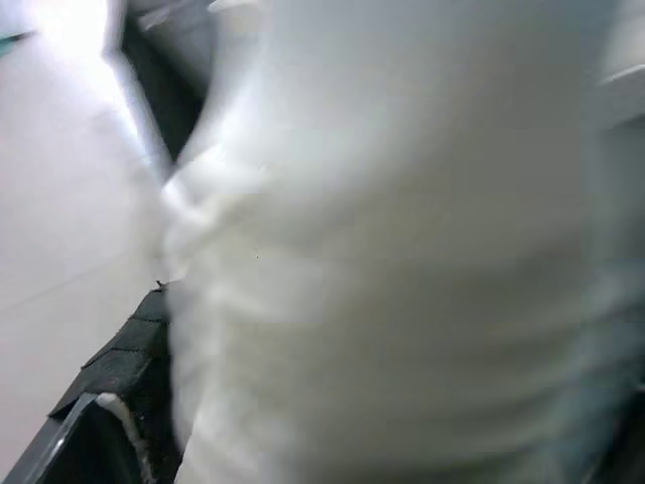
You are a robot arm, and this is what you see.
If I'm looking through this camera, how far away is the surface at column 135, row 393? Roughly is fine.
Approximately 6 cm.
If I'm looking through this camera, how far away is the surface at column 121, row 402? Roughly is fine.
Approximately 6 cm.
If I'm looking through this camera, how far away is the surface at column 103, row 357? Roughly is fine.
Approximately 8 cm.
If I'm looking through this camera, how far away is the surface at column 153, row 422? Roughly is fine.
Approximately 7 cm.
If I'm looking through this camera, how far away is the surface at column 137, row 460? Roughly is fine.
Approximately 7 cm.
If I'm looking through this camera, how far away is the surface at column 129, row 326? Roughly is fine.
Approximately 7 cm.
